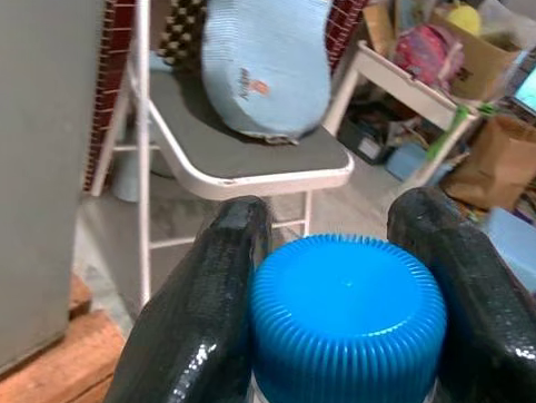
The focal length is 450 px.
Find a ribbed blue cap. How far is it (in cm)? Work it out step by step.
Location: (346, 332)
Edge pixels: (254, 342), (441, 348)
Size in pixels = √((441 − 254)² + (348 − 342)²) = 187 px
True size ≈ 2.7 cm
Distance from the camera = focal length × true size ÷ size in pixels = 450 × 2.7 ÷ 187 = 6.5 cm
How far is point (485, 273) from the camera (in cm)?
6.6
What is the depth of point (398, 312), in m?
0.06
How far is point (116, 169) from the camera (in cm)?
114.6
